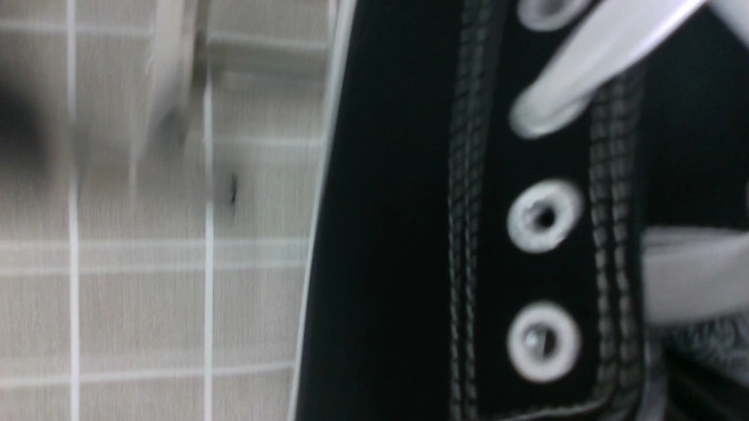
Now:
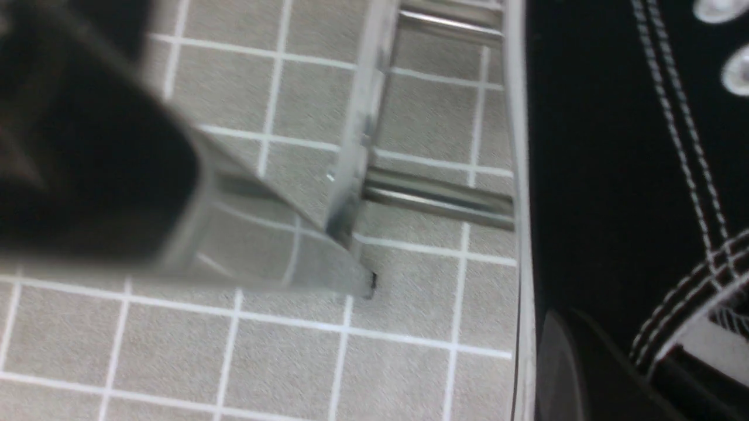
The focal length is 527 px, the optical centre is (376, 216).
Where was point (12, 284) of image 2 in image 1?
out of view
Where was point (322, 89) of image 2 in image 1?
out of view
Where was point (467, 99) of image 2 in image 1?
out of view
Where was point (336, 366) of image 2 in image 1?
[205, 283]
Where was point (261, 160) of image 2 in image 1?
[69, 55]
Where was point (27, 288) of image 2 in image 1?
out of view
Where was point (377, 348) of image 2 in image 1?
[249, 256]
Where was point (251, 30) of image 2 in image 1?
out of view
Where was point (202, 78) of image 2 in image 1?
out of view
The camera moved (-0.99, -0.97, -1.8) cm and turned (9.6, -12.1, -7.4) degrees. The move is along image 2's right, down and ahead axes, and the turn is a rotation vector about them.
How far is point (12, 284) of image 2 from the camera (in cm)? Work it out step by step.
Same point in image 1: out of view, so can't triangulate
Depth by eye ≈ 22.4 cm
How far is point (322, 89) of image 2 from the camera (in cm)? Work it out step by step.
Same point in image 1: out of view, so can't triangulate
Depth by eye ≈ 24.1 cm
